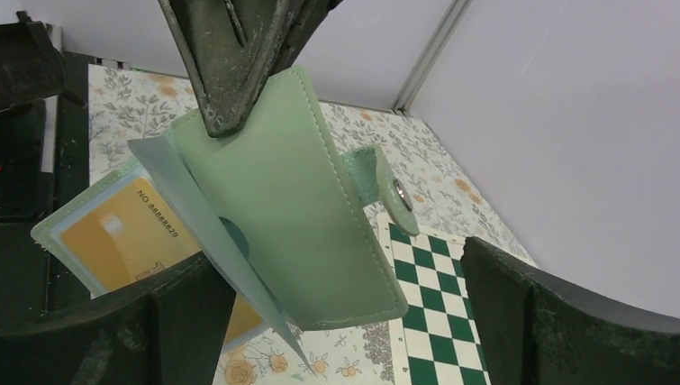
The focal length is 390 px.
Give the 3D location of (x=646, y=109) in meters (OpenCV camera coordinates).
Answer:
(0.469, -0.127, 0.577)

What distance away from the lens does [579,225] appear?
2.168ft

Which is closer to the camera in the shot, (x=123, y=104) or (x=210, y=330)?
(x=210, y=330)

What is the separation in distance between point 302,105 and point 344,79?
809 mm

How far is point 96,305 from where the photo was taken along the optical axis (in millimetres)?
87

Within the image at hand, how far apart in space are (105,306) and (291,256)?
71 mm

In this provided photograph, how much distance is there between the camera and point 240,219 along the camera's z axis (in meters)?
0.151

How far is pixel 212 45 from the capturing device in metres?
0.150

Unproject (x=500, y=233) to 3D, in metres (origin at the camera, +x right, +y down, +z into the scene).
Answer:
(0.311, 0.079, 0.744)

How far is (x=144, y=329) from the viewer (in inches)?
3.28

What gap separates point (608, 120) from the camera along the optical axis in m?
0.620

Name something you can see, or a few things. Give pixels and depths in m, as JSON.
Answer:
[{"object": "orange card", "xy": [128, 239], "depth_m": 0.168}]

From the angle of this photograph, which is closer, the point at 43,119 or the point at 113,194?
the point at 113,194

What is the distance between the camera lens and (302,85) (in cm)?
14.5

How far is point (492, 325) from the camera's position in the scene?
115 mm

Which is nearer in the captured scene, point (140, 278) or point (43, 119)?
point (140, 278)

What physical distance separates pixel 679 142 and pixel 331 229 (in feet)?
2.106

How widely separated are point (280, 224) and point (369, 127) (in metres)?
0.704
